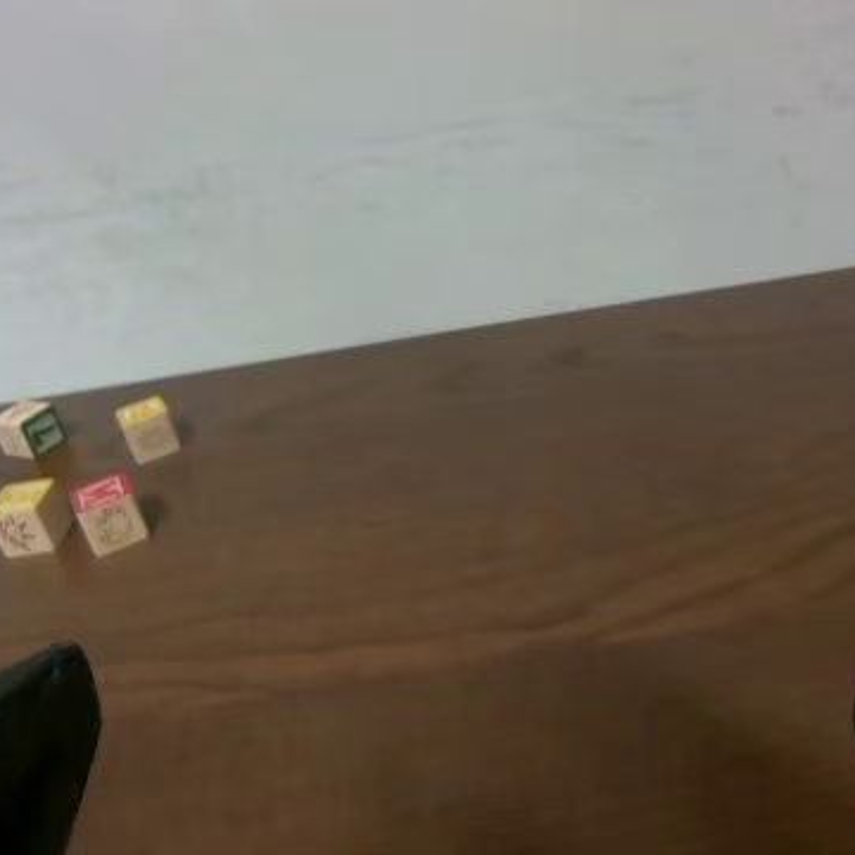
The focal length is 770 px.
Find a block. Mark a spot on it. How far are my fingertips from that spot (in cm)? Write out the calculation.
Where the fingertips would meet: at (459, 707), depth ≈ 9.5 cm
Block: at (105, 507), depth ≈ 41.1 cm
Forward = object depth − fingertip depth = 41.1 − 9.5 = 31.6 cm
Right of the fingertips ≈ -19.0 cm
Down from the fingertips ≈ 1.0 cm
Total distance = √(forward² + right² + down²) = √(31.6² + (-19.0)² + 1.0²) = 36.9 cm
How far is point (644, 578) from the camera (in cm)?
34.6
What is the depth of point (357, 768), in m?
0.28
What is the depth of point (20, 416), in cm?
51.8
